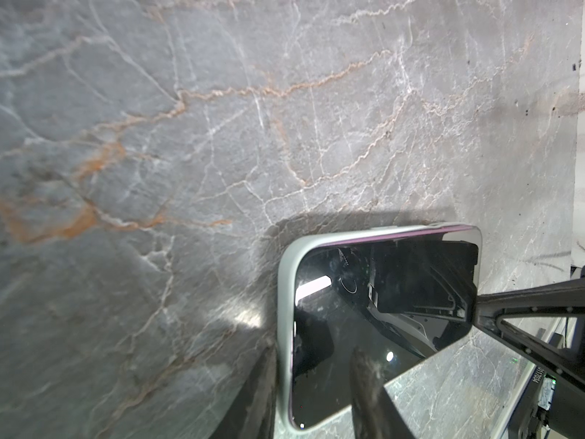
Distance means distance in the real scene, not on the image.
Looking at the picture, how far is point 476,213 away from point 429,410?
0.472 ft

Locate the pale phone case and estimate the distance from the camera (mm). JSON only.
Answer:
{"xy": [287, 304], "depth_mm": 90}

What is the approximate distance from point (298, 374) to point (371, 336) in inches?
1.57

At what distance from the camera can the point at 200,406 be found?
0.286ft

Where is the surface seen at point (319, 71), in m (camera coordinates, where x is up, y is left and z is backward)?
(0.057, -0.012, -0.101)

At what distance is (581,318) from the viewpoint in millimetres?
137

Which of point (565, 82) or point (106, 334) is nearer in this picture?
point (106, 334)

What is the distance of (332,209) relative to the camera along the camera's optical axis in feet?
0.36

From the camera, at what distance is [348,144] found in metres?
0.11

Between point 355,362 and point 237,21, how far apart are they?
11.5 centimetres

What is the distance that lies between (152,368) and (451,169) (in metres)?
0.19

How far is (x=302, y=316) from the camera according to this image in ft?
0.31

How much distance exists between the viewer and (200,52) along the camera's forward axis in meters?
0.08

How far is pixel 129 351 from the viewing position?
7.5 cm

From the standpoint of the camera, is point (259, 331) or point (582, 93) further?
point (582, 93)

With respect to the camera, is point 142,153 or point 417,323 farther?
point 417,323

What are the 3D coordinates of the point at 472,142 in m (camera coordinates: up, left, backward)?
(0.054, -0.137, -0.175)

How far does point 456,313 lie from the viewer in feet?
0.49
